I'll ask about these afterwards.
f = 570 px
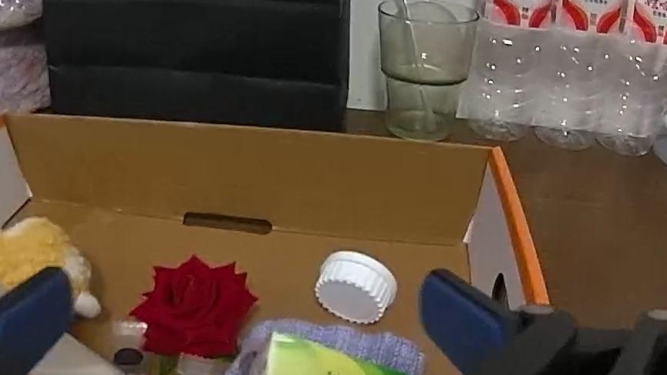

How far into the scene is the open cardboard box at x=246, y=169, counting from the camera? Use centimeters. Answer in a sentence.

The distance from the camera to the open cardboard box at x=246, y=169 is 35 cm.

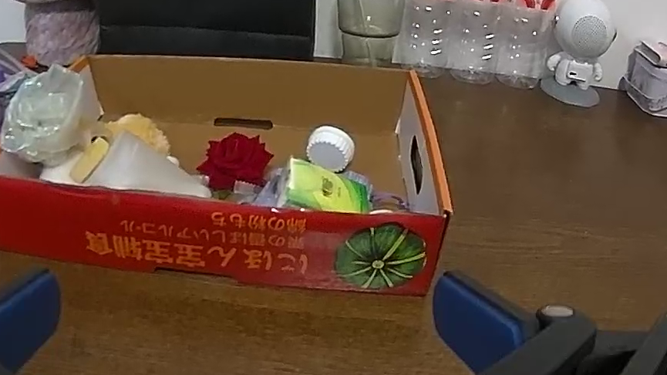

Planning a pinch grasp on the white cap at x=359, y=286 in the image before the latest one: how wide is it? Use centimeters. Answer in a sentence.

The real width of the white cap at x=359, y=286 in the image before the latest one is roughly 4 cm.

